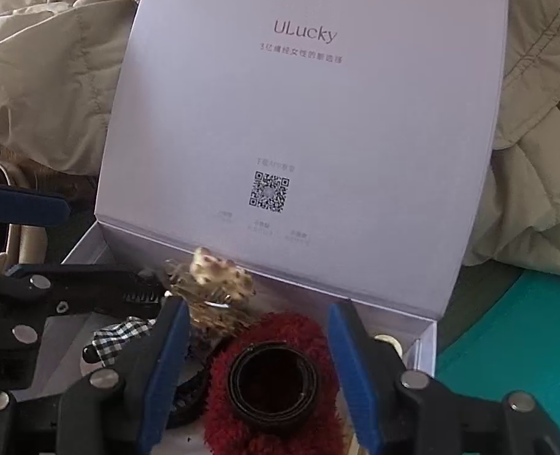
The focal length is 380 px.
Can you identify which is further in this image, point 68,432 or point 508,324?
point 508,324

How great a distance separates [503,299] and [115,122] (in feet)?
1.06

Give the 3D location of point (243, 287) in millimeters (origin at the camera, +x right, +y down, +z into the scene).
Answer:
(-20, 34, 208)

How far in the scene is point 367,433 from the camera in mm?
76

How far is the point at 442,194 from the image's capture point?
0.605 ft

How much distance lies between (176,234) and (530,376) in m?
0.28

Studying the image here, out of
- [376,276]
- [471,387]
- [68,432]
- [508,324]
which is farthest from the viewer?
[508,324]

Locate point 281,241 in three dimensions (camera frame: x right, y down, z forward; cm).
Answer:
(0.1, 0.8, 20.6)

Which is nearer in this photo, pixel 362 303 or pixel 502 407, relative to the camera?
pixel 502 407

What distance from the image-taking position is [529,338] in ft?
0.81

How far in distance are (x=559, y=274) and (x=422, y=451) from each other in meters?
0.32

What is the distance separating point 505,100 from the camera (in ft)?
0.79

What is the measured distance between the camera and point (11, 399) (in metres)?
0.06

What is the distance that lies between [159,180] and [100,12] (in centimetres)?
12.8

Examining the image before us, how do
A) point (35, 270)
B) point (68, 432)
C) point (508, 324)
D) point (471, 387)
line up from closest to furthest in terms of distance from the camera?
point (68, 432) → point (35, 270) → point (471, 387) → point (508, 324)

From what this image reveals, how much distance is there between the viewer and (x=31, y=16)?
0.18 metres

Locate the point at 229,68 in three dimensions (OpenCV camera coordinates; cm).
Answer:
(-2.7, -8.8, 19.6)

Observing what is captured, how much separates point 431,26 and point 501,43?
42mm

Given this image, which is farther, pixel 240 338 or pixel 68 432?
pixel 240 338

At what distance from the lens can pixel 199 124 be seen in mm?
204

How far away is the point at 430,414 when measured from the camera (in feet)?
0.23

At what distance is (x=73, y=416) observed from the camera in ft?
0.20

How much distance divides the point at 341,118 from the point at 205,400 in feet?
0.57
